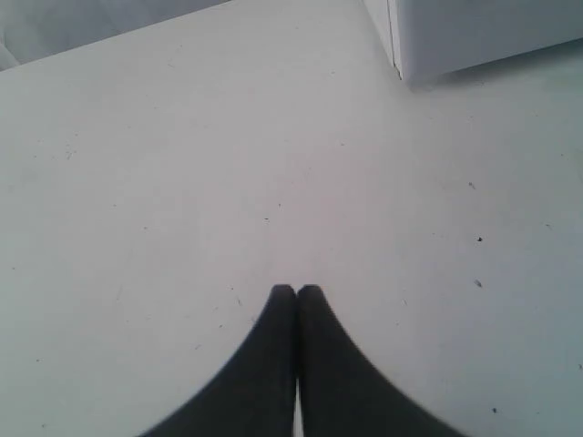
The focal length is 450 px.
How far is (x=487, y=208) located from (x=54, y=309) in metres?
0.321

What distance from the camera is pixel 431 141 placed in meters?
0.370

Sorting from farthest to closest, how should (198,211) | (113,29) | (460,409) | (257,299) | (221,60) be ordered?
(113,29)
(221,60)
(198,211)
(257,299)
(460,409)

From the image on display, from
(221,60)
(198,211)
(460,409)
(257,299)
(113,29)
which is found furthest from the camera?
(113,29)

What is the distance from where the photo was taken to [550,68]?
39.5 centimetres

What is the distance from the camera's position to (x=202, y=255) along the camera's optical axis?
0.340 metres

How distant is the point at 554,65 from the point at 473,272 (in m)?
0.237

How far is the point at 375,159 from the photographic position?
37.2 centimetres

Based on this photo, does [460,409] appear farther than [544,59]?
No

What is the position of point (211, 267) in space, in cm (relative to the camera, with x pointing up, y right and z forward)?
(-5.1, -5.7, 32.9)

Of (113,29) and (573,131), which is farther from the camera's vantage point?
(113,29)

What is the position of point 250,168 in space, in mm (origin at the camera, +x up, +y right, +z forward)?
(27, -35, 403)

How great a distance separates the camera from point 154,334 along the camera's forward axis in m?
0.295

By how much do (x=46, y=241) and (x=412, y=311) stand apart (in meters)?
0.319

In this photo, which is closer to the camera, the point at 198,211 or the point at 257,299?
the point at 257,299

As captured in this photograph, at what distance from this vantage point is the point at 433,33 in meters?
0.378

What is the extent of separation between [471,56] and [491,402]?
289mm

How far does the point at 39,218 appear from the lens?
42.9 centimetres

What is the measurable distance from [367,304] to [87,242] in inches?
9.75

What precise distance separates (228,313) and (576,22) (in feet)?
1.222

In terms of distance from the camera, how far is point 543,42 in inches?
15.39

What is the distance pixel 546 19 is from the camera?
38.0 centimetres

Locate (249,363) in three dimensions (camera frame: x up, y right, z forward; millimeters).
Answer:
(-29, -7, 79)
